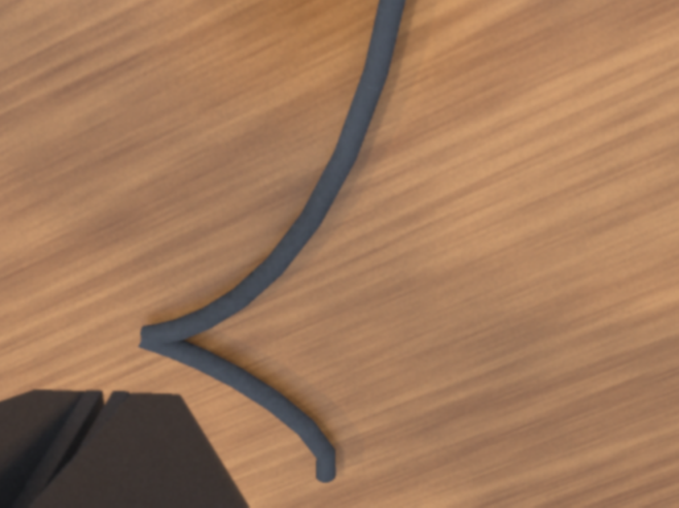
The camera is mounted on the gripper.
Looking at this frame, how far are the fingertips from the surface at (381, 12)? approximately 0.101 m
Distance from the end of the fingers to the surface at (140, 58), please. approximately 0.103 m
